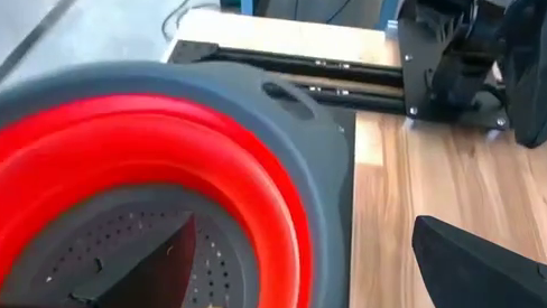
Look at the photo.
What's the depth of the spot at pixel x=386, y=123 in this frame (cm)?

About 47.6 cm.

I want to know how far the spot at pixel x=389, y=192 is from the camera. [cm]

Roughly 40.7 cm.

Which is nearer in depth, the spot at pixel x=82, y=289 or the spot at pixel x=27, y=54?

It looks like the spot at pixel x=82, y=289 is nearer.

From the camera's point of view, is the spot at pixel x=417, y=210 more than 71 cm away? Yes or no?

no

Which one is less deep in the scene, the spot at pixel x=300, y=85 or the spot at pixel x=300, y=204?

Should be the spot at pixel x=300, y=204.

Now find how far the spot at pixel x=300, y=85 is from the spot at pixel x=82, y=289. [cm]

approx 46.6 cm

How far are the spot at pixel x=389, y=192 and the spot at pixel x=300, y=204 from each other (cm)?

27.9 cm

